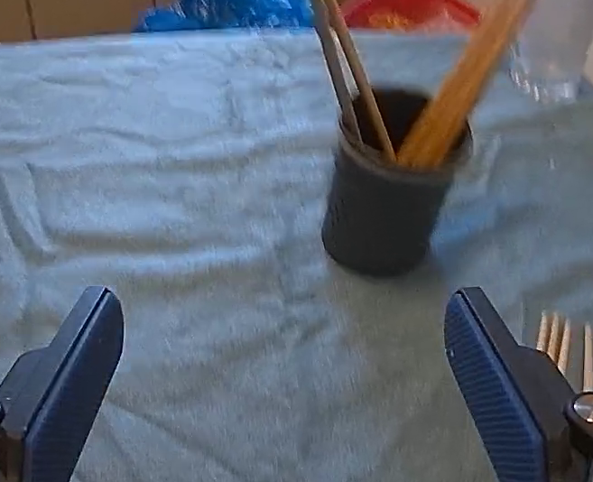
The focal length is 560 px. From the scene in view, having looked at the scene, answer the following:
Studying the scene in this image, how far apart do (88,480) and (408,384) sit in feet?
0.593

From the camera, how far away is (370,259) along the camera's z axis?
348 mm

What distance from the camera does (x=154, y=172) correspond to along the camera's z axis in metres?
0.416

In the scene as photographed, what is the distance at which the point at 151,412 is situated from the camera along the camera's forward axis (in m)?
0.283

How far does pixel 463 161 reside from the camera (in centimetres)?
30.4

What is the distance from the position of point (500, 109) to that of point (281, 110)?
218 millimetres

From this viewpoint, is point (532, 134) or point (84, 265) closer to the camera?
point (84, 265)

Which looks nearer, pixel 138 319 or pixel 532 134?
pixel 138 319

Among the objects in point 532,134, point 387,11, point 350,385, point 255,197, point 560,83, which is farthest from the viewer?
point 387,11

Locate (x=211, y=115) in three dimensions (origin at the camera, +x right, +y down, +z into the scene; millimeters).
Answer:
(-75, -109, 474)

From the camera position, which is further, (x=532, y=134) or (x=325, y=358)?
(x=532, y=134)

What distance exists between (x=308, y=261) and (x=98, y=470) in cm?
18.8

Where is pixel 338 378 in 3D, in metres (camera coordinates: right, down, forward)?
(0.024, 0.079, 0.309)

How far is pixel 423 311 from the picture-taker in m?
0.344

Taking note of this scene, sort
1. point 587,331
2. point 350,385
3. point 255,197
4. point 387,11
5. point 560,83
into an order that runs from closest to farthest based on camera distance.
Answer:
point 350,385
point 587,331
point 255,197
point 560,83
point 387,11

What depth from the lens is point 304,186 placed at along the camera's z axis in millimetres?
419

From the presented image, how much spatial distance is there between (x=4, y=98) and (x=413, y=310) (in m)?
0.418

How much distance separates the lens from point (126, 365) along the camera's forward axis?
30.2 centimetres

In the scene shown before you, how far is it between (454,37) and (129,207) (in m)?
0.445

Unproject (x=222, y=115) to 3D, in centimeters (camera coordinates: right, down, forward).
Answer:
(-6.5, -11.0, 47.5)

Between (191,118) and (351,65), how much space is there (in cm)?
19.4

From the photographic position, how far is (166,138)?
0.447 m

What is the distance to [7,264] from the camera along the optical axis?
340 millimetres
